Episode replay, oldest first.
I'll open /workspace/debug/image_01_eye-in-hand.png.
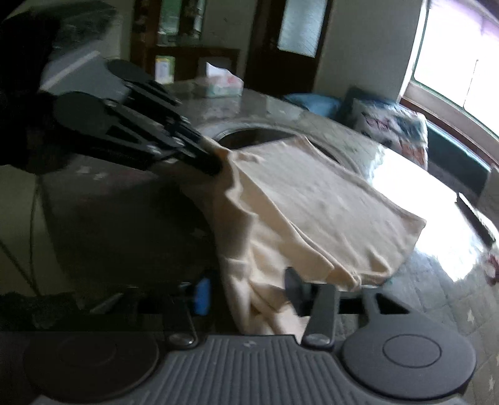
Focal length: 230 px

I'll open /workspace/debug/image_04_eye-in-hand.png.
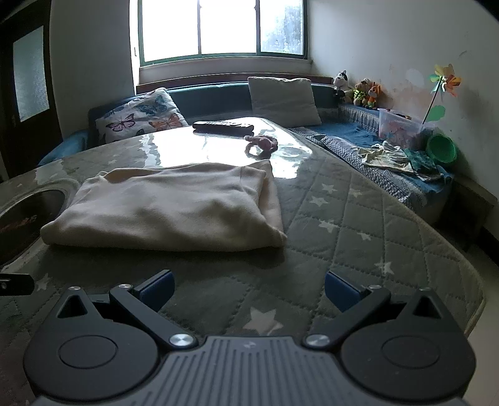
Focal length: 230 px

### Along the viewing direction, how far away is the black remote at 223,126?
It's 21.0 inches away.

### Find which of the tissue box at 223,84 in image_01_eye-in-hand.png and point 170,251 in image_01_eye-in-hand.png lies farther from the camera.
I think the tissue box at 223,84 in image_01_eye-in-hand.png.

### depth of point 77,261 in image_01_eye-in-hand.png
Estimated at 6.9 inches.

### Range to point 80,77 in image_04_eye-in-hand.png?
Maybe 51.8 inches.

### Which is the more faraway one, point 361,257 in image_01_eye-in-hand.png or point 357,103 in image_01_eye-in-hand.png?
The farther one is point 357,103 in image_01_eye-in-hand.png.

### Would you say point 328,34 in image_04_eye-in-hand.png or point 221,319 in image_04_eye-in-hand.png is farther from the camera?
Point 328,34 in image_04_eye-in-hand.png is farther.

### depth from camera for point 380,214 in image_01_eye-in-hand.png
I'd say 11.6 inches.

